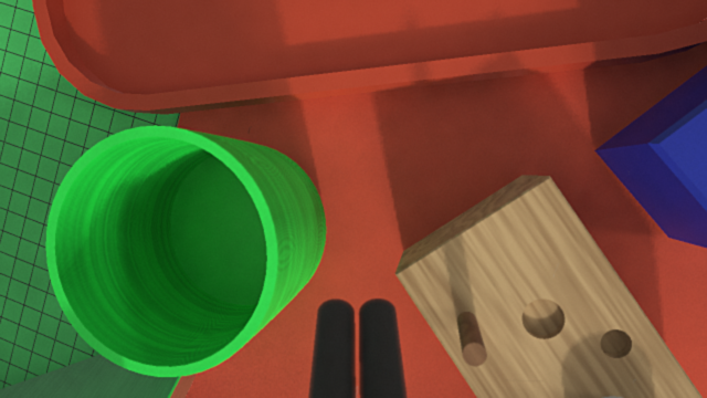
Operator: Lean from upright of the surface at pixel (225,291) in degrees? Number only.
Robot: 90
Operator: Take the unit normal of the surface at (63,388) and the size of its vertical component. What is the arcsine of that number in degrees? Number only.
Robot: 20
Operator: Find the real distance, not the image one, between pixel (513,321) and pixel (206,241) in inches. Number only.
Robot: 4.7
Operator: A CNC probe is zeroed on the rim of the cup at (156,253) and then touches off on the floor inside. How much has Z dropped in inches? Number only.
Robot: 2.3
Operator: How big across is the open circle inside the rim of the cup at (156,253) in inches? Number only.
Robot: 2.5
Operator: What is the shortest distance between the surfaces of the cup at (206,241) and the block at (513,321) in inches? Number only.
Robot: 1.2
